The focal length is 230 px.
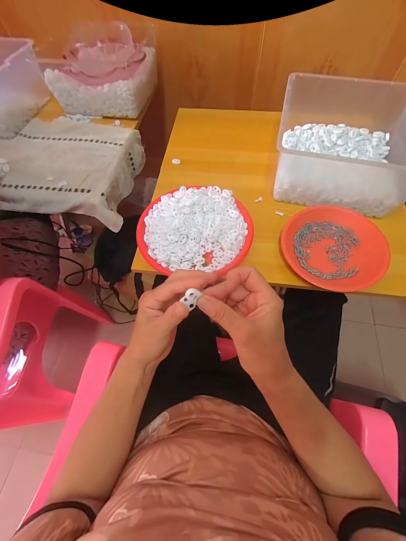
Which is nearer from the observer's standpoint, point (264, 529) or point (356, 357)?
point (264, 529)

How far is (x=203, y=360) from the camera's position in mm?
448

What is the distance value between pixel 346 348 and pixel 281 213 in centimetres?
66.7

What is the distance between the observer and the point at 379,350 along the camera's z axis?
835mm

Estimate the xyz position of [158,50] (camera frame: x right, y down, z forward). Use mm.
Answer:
(-145, -712, 735)

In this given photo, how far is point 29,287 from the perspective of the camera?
50.3 centimetres

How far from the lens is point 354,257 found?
1.496 ft

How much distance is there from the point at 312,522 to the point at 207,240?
41.9cm

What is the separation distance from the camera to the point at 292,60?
722 mm

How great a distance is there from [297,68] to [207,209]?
64.5 cm

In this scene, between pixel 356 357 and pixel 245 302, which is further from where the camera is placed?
pixel 356 357

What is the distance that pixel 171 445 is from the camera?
0.944ft

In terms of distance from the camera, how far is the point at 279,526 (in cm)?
20.9

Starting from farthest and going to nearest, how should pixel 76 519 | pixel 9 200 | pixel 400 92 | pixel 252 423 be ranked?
pixel 9 200, pixel 400 92, pixel 252 423, pixel 76 519

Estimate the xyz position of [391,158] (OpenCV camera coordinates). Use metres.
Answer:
(0.465, -0.276, 0.562)

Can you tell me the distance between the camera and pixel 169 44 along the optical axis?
0.726 m

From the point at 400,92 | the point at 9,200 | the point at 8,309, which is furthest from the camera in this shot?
the point at 9,200

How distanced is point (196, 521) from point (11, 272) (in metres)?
0.563

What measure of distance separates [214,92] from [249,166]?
439 millimetres

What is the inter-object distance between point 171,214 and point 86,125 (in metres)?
0.460

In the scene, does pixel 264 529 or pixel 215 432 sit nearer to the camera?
pixel 264 529

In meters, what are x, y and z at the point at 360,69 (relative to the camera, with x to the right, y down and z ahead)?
(0.480, -0.614, 0.695)

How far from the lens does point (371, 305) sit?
2.952 ft
